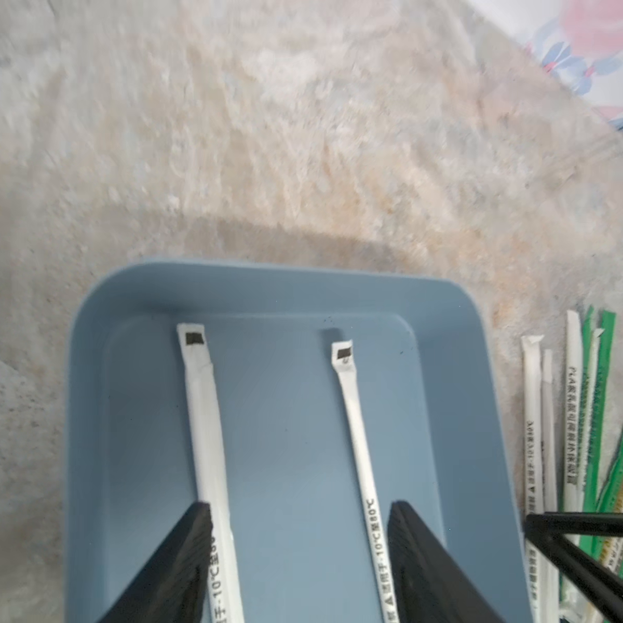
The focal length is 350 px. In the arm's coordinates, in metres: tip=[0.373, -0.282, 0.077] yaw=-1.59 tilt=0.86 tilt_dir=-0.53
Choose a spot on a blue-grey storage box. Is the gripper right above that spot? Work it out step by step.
Blue-grey storage box: at (281, 420)
Spot straight below the gripper: (239, 482)
Gap right in the picture ~ 0.017 m
Gap up in the picture ~ 0.022 m
Picture right, in the arm's axes = (cos(yaw), sin(yaw)) = (cos(-1.59), sin(-1.59)) = (-0.019, -1.000)
Picture up, in the arm's axes = (-sin(yaw), cos(yaw)) = (1.000, -0.019)
Move = gap right * picture right + gap up * picture up = 0.017 * (-0.019, -1.000) + 0.022 * (1.000, -0.019) = (0.022, -0.017) m
Goal = tip + move = (0.373, -0.282) + (0.022, -0.017) = (0.395, -0.299) m
Distance to move = sqrt(0.022**2 + (-0.017)**2) = 0.028 m
Lined up (within 0.02 m)? 0.028 >= 0.02, so no
